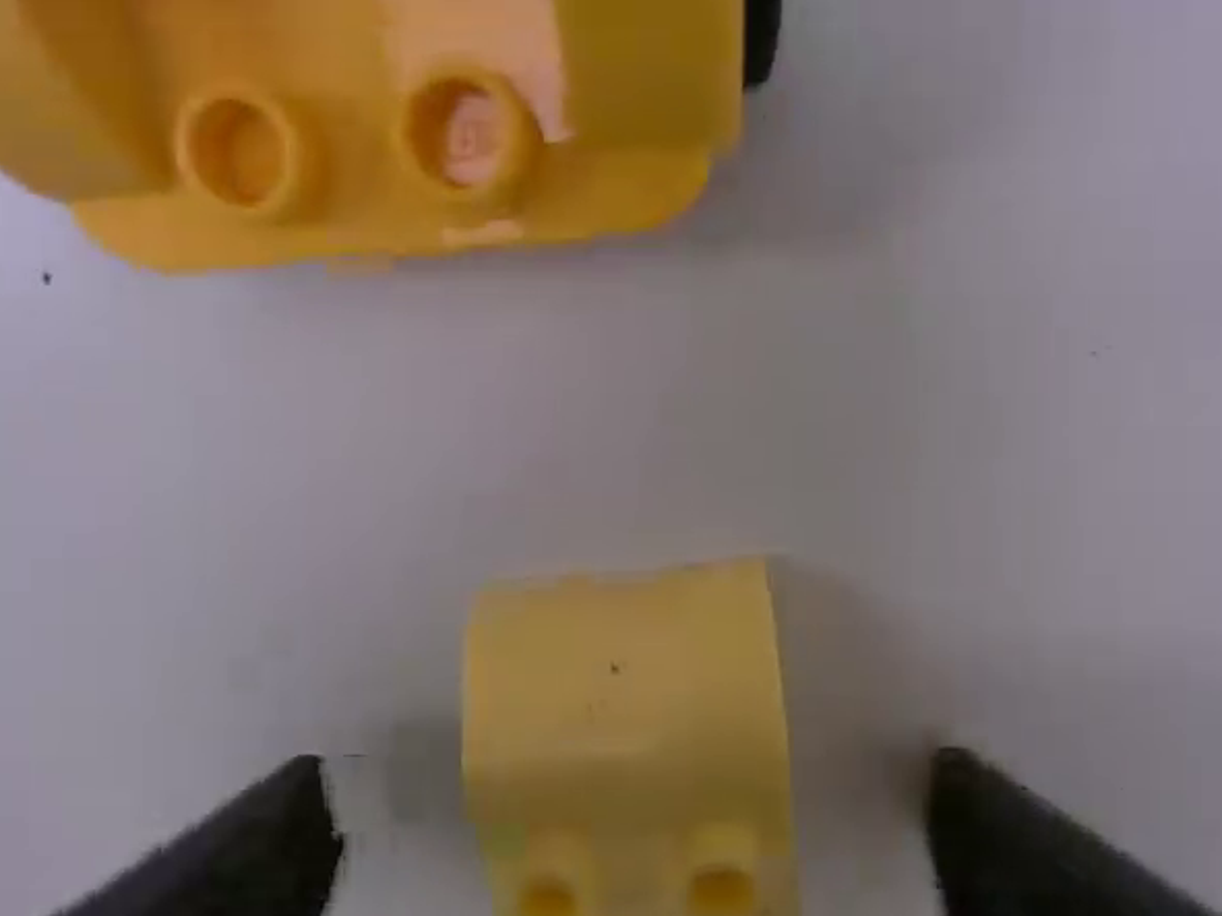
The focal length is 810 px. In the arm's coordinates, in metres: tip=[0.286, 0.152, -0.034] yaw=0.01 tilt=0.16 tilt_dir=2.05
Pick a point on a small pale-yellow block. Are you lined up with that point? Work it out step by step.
Small pale-yellow block: pixel (629, 710)
Where the gripper would land: (632, 799)
Error right in the image ≈ 0.000 m
Error up in the image ≈ 0.022 m
Image right, in the arm's axes = (cos(yaw), sin(yaw)) = (cos(0.01), sin(0.01)) = (1.000, 0.010)
Image up, in the arm's axes = (-sin(yaw), cos(yaw)) = (-0.010, 1.000)
Move = error right * image right + error up * image up = 0.000 * (1.000, 0.010) + 0.022 * (-0.010, 1.000) = (0.000, 0.022) m
New position = tip + move = (0.286, 0.152) + (0.000, 0.022) = (0.286, 0.174) m
Distance to move = sqrt(0.000^2 + 0.022^2) = 0.022 m
Lined up (within 0.02 m)? 0.022 >= 0.02, so no
